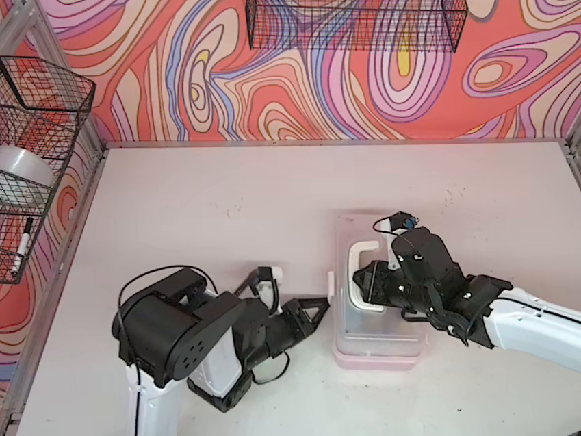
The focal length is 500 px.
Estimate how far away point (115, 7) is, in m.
1.005
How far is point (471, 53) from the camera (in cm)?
110.8
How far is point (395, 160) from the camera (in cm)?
125.4
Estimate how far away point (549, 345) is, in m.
0.542
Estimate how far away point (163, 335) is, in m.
0.526
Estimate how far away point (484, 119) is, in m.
1.245
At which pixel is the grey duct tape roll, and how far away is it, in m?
(25, 163), 0.751 m
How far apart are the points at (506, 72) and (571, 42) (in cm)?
14.4
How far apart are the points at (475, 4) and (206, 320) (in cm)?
82.4
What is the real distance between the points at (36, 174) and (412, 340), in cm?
63.1
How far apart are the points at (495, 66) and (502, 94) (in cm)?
8.3
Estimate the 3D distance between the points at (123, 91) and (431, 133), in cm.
74.5
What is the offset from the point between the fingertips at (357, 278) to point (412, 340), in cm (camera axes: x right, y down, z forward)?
8.2, 8.9, -6.2
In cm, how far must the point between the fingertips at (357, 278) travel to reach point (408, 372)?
18.9
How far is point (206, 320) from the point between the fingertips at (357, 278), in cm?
36.6
